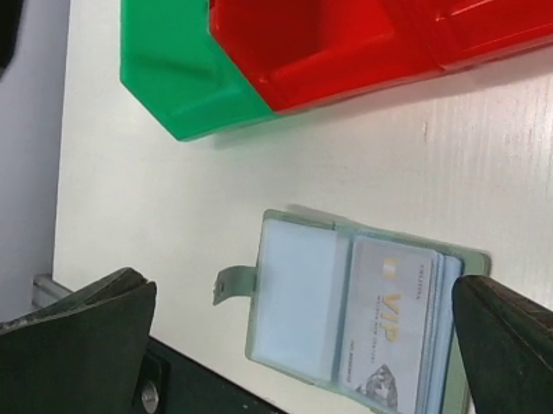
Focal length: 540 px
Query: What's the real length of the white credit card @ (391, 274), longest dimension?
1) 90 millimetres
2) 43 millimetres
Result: 1
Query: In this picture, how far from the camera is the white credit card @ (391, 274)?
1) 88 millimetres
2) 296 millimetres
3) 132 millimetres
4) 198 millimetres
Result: 2
